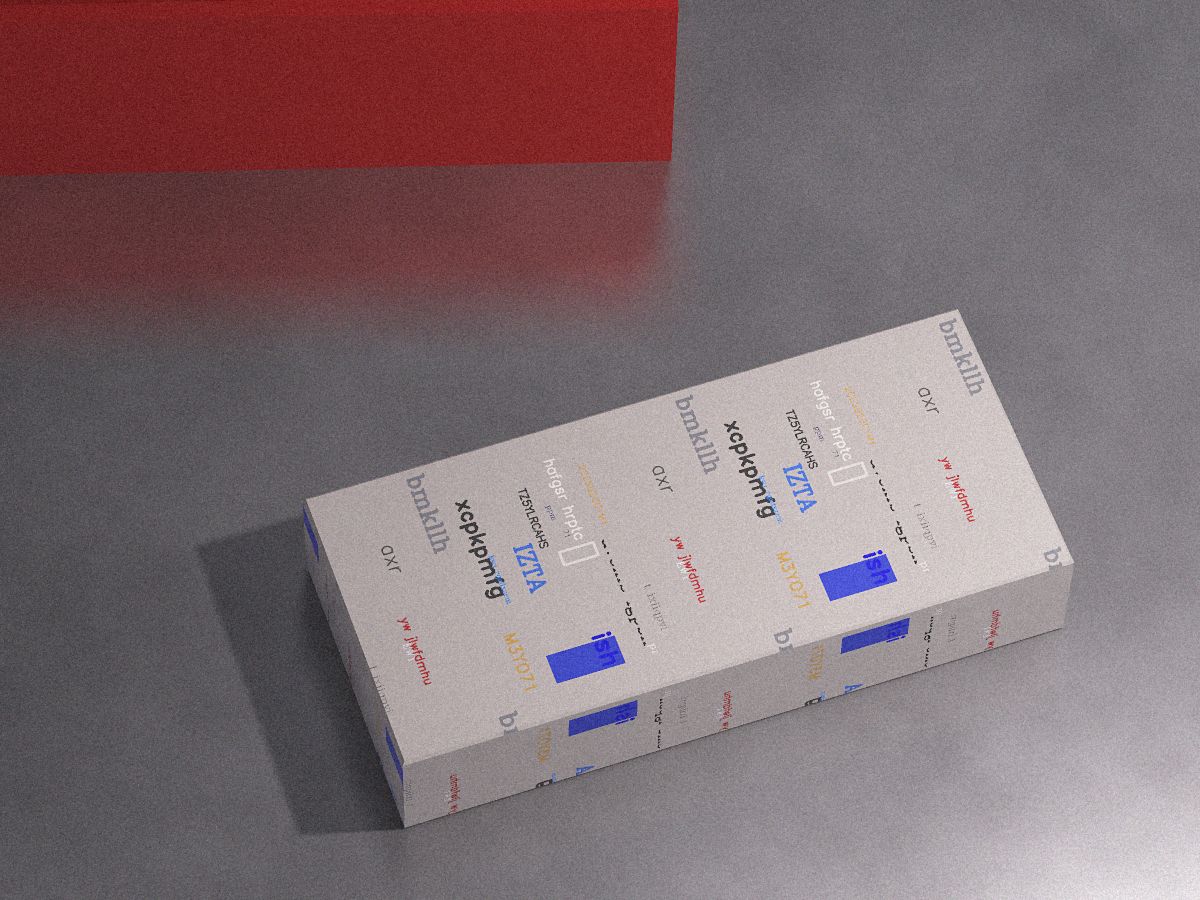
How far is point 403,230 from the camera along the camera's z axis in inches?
60.68

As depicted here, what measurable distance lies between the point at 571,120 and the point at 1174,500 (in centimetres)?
20.4

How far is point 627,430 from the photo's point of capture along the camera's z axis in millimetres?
1464

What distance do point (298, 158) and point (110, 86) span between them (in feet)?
0.211

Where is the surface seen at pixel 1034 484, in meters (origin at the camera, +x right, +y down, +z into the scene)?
(0.118, 0.009, 1.457)

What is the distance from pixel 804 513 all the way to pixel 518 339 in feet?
0.383

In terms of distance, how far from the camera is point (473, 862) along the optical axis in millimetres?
1436

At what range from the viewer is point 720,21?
1.581 meters

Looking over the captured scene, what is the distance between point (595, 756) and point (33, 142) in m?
0.252

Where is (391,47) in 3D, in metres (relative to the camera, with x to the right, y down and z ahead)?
(-0.058, -0.113, 1.502)

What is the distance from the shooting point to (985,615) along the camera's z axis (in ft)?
4.767

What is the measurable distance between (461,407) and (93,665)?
0.130 m

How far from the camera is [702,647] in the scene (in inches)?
56.26

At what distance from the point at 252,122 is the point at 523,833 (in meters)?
0.230

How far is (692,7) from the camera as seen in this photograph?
1584 millimetres

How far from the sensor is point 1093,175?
155.5cm

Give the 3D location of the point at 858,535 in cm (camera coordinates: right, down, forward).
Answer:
(7.0, 2.3, 144.8)

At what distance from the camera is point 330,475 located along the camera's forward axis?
4.915 feet
